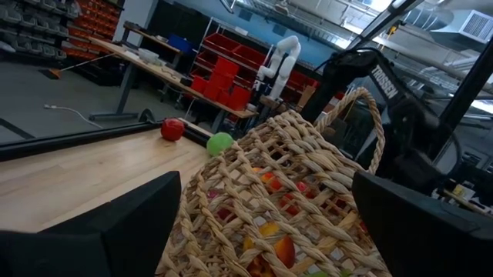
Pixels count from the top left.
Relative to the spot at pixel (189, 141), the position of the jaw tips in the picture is lower.
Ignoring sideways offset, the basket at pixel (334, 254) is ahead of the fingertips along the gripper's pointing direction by 0.027 m.
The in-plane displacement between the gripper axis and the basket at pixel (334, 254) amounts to 0.045 m right and 0.066 m down.
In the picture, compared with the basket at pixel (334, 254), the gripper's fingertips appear higher.
